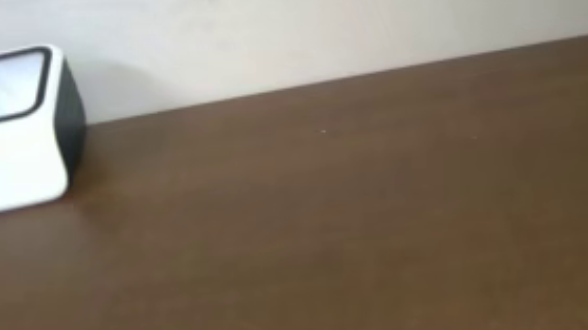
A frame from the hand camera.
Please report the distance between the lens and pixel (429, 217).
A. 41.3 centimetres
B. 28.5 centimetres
A.
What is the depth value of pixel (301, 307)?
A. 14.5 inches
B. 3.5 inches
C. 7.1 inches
A.
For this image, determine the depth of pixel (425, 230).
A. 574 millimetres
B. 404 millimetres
B.
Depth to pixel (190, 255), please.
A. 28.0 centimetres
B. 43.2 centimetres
B.
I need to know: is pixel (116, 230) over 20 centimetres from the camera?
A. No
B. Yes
B.
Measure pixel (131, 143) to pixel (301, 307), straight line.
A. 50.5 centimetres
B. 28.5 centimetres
B.
